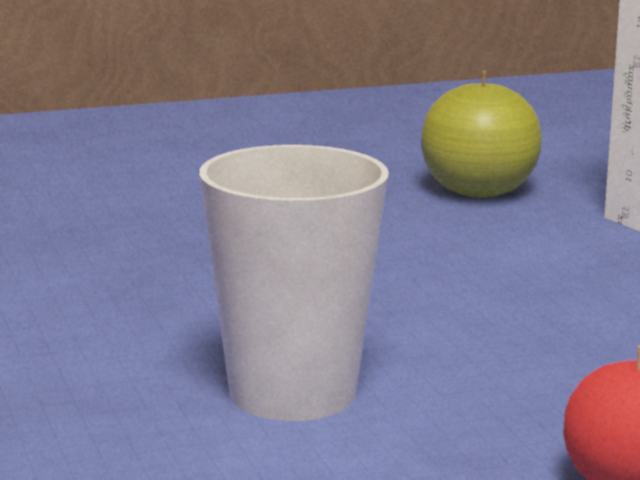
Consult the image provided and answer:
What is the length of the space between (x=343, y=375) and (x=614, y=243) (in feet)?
0.995

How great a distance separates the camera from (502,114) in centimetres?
107.5

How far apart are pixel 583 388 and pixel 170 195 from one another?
1.521ft

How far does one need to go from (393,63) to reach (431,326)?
0.536 m

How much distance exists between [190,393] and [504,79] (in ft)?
2.254

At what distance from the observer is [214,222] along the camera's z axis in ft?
2.501

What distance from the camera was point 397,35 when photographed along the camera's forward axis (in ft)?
4.561

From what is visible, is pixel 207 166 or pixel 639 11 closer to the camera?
pixel 207 166

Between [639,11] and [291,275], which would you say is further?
[639,11]

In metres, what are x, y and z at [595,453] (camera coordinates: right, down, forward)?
(0.115, 0.089, 0.696)

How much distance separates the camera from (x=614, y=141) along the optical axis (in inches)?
41.44

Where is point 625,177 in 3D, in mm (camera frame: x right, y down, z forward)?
(193, -40, 1050)

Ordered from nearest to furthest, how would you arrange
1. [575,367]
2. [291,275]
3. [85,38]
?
[291,275] → [575,367] → [85,38]

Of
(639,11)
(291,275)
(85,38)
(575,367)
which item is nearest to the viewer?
(291,275)

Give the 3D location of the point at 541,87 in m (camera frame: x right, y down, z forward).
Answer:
(0.187, -0.129, 1.402)

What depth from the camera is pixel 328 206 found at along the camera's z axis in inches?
29.11

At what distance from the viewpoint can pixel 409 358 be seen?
0.856 m

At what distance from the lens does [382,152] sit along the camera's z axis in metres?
1.213

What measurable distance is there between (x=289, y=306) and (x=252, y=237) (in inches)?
1.46

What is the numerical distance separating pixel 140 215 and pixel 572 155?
334 millimetres

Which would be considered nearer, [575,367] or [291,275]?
[291,275]

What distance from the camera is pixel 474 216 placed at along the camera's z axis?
3.529 ft

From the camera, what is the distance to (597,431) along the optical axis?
69.4cm
